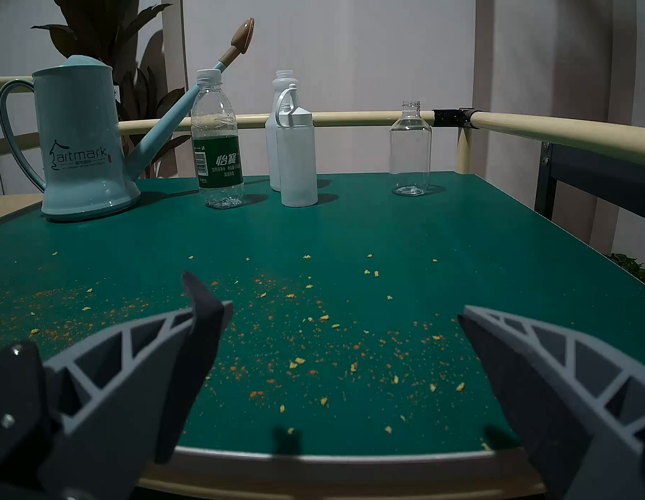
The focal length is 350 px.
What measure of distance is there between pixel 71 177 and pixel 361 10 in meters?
1.284

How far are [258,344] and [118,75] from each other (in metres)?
1.574

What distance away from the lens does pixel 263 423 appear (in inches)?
6.24

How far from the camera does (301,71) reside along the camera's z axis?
1.529 meters

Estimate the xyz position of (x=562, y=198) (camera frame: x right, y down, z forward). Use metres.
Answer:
(1.277, -0.256, 1.684)

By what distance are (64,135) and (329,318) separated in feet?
1.444

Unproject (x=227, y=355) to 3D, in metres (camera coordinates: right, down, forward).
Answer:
(-0.054, 0.061, 0.203)

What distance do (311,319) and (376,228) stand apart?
0.591 ft

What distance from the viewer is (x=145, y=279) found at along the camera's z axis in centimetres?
29.2

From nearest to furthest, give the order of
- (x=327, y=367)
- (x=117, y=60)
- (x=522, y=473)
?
(x=522, y=473), (x=327, y=367), (x=117, y=60)

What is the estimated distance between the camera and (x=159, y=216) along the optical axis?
0.462 meters

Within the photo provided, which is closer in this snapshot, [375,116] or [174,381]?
[174,381]

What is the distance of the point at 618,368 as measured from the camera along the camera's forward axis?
6.1 centimetres

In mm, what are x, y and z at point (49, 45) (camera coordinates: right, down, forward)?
(-1452, -1033, 1521)

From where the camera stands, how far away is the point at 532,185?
1.672 metres

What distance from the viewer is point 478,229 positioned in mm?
363

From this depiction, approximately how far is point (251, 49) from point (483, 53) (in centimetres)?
109.8

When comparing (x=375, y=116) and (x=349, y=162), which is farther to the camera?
(x=349, y=162)

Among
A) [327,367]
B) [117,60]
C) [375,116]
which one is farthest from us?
[117,60]

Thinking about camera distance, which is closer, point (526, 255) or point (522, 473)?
point (522, 473)

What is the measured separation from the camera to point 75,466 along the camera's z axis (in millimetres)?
54

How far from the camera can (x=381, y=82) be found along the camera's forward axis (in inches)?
53.52

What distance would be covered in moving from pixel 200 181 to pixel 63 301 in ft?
0.842
